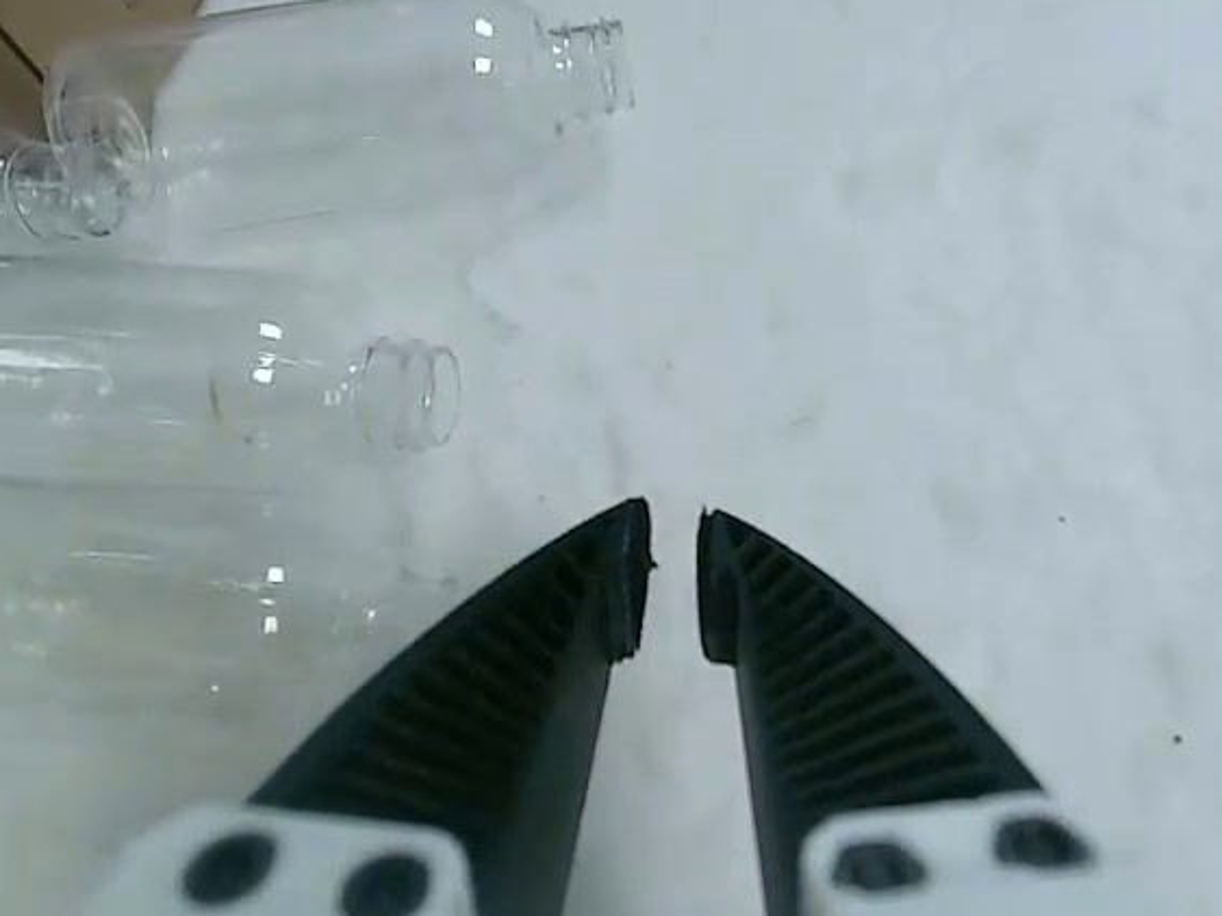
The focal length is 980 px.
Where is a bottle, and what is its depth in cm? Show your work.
Location: (246, 120)
Edges: (54, 153), (625, 68)
Apparent size = sqrt((625 - 54)**2 + (153 - 68)**2) = 577 px
Real size ~ 12.8 cm
Distance from the camera = focal length * real size / apparent size = 980 * 12.8 / 577 = 21.7 cm
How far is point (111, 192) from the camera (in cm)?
21.9
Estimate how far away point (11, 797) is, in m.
0.163
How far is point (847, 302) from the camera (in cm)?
20.0
